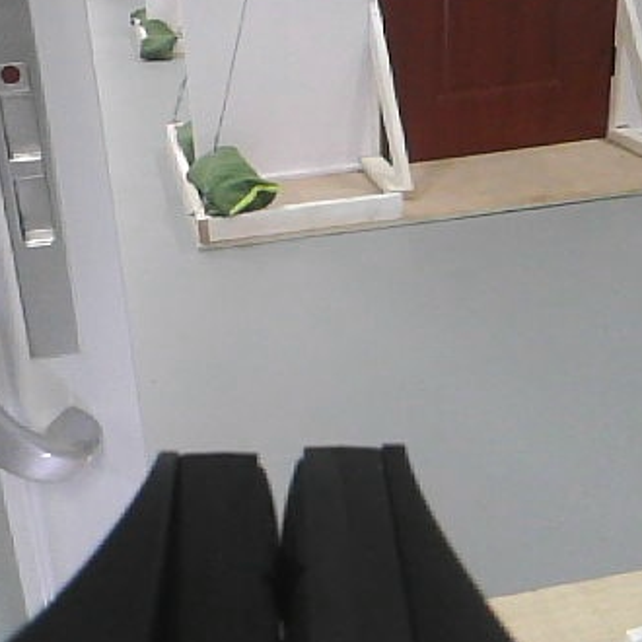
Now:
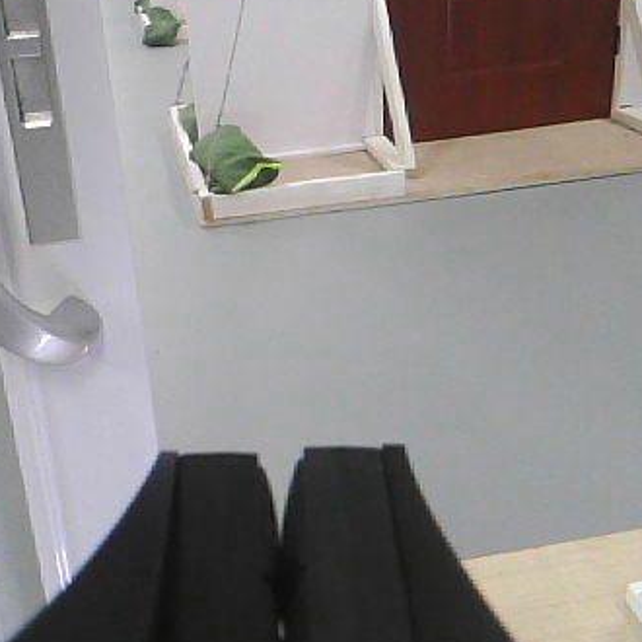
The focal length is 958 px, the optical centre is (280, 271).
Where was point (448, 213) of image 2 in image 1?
[445, 236]
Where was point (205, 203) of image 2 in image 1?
[202, 225]
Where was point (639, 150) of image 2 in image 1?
[635, 172]
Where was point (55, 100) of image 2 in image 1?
[56, 215]
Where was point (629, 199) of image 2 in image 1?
[625, 223]
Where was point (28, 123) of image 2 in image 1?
[29, 241]
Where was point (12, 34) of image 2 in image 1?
[15, 156]
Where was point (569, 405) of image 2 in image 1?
[566, 439]
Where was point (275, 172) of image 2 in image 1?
[272, 194]
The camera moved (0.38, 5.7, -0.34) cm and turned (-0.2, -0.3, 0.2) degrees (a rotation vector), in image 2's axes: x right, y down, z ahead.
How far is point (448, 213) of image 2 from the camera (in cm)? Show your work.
In image 1: (445, 236)
Lens distortion: small
Corrected for the turn = (445, 236) rotated by (0.2, 0.3, -0.2) degrees = (450, 232)
Disparity in y = 232 - 213 = 19 px
Pixels from centre = 232 - 271 = -39 px
Depth = (focal length * move down - pixels from centre * move ahead) / disparity = (958 * 5.7 - (-39) * (-0.34)) / 19 = (5460.6 - 13.26) / 19 = 5447.34 / 19 = 286.7 cm
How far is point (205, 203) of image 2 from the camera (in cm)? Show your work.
In image 1: (202, 225)
Lens distortion: small
Corrected for the turn = (202, 225) rotated by (0.2, 0.3, -0.2) degrees = (207, 222)
Disparity in y = 222 - 203 = 19 px
Pixels from centre = 222 - 271 = -49 px
Depth = (focal length * move down - pixels from centre * move ahead) / disparity = (958 * 5.7 - (-49) * (-0.34)) / 19 = (5460.6 - 16.66) / 19 = 5443.94 / 19 = 286.5 cm
